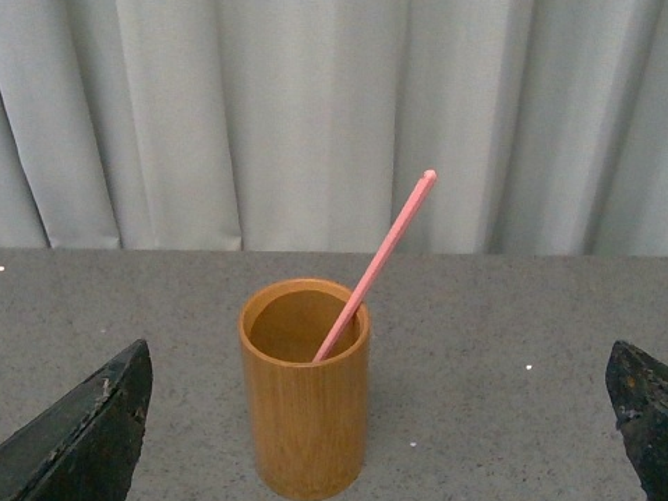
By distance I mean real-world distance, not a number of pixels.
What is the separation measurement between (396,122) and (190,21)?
0.23m

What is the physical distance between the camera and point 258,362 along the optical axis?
325 mm

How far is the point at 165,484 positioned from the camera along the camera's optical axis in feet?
1.28

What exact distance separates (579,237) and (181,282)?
1.477 feet

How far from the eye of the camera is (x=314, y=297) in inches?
14.75

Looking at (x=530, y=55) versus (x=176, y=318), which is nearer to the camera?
(x=176, y=318)

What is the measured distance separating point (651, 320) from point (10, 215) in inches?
27.08

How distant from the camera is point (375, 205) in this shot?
61.4 cm

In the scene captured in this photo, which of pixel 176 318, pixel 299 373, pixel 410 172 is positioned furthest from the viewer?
pixel 410 172

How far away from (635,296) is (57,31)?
0.63m

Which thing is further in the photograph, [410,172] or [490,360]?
[410,172]

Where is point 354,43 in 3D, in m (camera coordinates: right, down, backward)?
(0.019, -0.192, -0.508)

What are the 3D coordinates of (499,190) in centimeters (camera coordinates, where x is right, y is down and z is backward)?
(19.4, -7.1, -65.3)

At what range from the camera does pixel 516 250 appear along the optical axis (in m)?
0.70

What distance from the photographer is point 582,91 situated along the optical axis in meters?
0.56

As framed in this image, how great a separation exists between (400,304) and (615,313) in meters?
0.21

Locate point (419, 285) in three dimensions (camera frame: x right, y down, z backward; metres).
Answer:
(0.089, 0.036, -0.588)

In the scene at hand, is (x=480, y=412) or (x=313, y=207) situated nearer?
(x=480, y=412)

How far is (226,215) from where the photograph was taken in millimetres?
620

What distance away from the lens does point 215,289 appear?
1.896ft

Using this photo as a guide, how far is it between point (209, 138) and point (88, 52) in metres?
0.15

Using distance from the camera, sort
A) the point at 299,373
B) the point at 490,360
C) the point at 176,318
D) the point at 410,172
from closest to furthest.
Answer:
the point at 299,373 < the point at 490,360 < the point at 176,318 < the point at 410,172

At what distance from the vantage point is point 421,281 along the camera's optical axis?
1.952 feet
